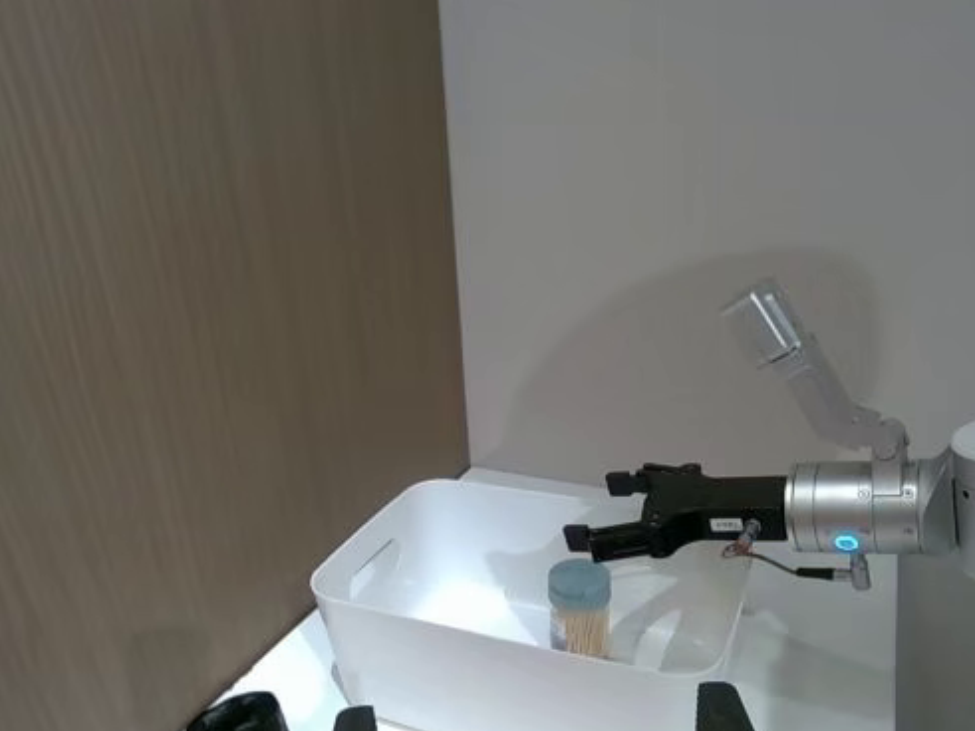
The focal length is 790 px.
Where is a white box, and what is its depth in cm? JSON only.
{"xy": [433, 594], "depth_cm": 72.4}
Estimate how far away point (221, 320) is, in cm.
57.0
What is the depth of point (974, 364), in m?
0.71
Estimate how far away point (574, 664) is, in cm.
48.1
